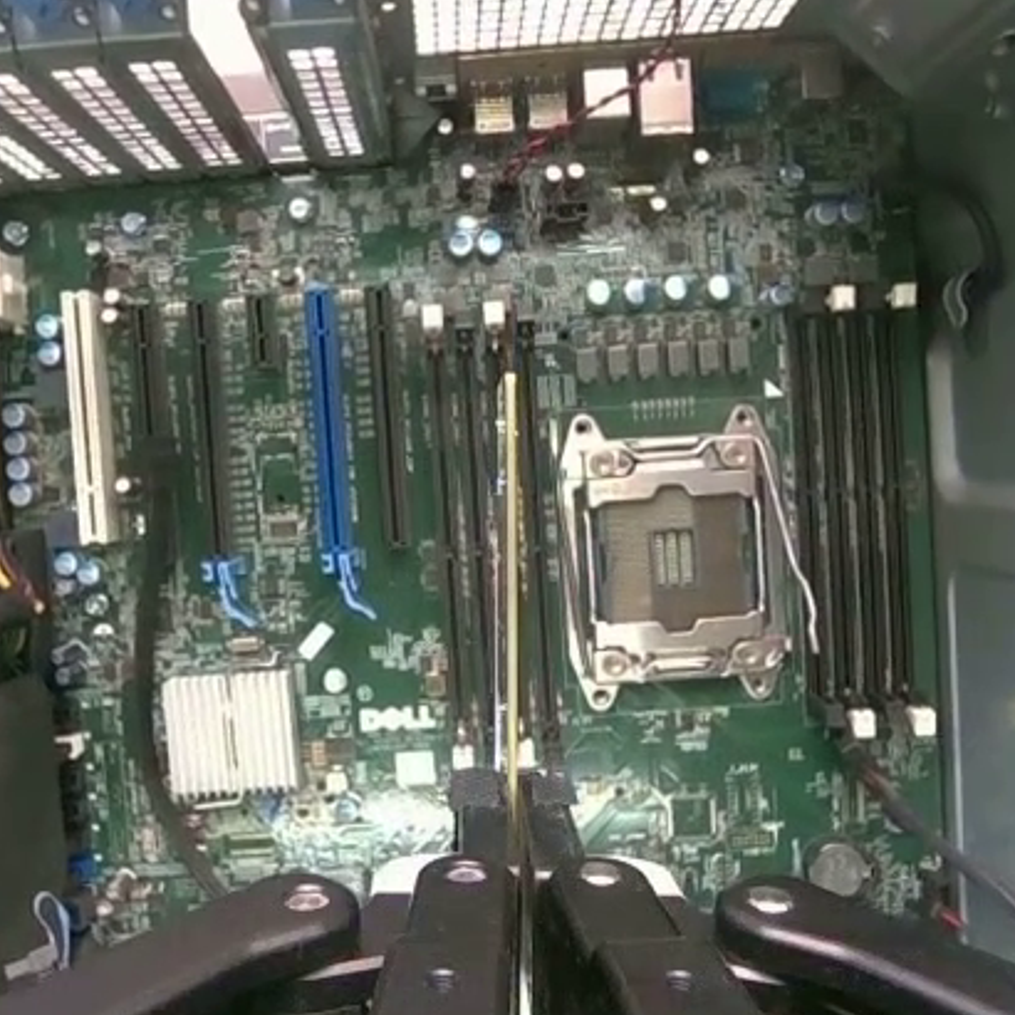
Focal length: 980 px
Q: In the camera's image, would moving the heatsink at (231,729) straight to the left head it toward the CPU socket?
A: No.
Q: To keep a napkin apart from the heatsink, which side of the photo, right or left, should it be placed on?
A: Right.
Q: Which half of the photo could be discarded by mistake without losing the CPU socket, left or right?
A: Left.
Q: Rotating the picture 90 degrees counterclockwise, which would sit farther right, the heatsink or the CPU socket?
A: The heatsink.
